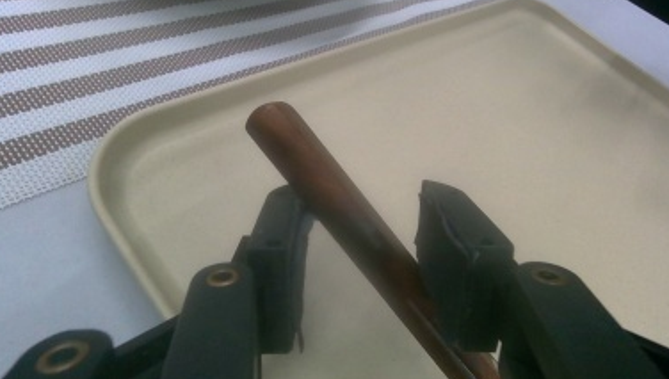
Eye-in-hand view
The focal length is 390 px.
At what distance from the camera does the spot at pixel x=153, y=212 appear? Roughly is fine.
The range from the camera to the spot at pixel x=153, y=212 is 13 cm.
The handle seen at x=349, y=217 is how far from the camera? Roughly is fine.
The handle seen at x=349, y=217 is at a depth of 9 cm.
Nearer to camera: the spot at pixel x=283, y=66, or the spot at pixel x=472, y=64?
Checking the spot at pixel x=283, y=66 against the spot at pixel x=472, y=64, the one with less depth is the spot at pixel x=283, y=66.
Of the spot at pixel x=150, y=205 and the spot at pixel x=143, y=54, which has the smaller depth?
Between the spot at pixel x=150, y=205 and the spot at pixel x=143, y=54, the one more in the foreground is the spot at pixel x=150, y=205.
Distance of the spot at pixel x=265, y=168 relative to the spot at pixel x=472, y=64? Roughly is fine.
The spot at pixel x=472, y=64 and the spot at pixel x=265, y=168 sit about 17 cm from each other.
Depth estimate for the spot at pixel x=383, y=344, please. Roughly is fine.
The camera is separated from the spot at pixel x=383, y=344 by 13 cm.
